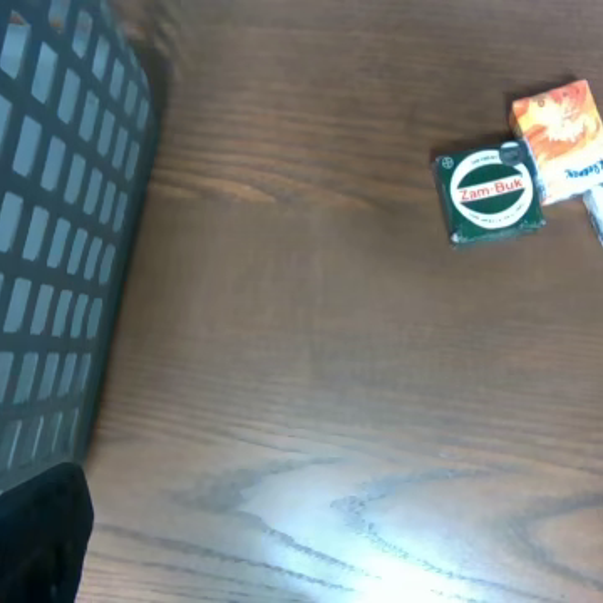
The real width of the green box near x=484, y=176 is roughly 6.6 cm.
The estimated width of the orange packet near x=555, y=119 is 4.9 cm.
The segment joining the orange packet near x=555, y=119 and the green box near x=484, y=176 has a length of 6.2 cm.
